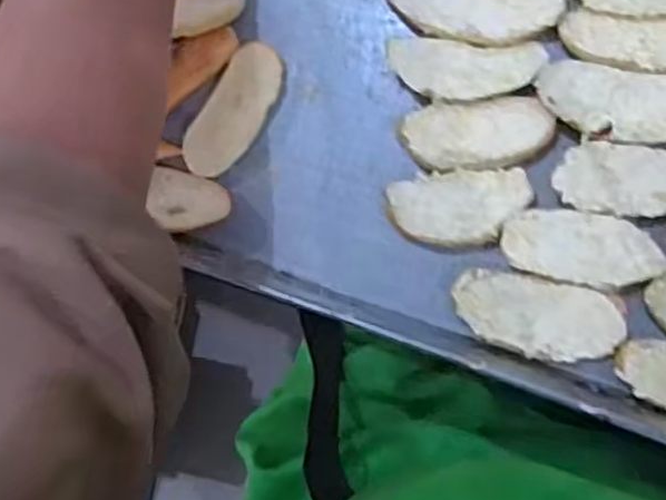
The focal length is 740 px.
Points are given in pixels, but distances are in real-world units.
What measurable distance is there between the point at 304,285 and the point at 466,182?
0.355 ft

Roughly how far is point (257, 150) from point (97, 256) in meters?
0.200

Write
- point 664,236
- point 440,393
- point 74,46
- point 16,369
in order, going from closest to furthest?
point 16,369
point 74,46
point 664,236
point 440,393

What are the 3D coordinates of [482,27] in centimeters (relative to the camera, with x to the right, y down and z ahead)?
(8.5, -12.7, 40.8)

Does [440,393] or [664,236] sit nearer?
[664,236]

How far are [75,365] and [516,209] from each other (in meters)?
0.248

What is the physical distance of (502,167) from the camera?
0.409 meters

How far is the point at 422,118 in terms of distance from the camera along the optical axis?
0.419m

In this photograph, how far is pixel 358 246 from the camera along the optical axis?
44.9 cm

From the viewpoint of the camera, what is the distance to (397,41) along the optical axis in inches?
16.42

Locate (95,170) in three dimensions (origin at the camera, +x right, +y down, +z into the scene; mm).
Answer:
(-90, -31, 293)

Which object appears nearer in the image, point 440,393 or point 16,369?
point 16,369

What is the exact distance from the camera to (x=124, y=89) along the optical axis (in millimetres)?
311

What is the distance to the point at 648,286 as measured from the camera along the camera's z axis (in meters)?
0.383

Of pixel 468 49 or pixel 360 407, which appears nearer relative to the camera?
pixel 468 49

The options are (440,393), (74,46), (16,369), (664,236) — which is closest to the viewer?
(16,369)

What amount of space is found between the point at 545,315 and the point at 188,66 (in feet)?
0.837

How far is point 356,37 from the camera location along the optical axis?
446 millimetres

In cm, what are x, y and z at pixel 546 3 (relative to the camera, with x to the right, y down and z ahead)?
(12.1, -13.9, 40.0)

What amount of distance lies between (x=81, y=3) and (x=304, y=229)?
0.185 meters

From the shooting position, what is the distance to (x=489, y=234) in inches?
16.05

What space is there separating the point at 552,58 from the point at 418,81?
0.252 feet

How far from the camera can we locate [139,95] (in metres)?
0.319
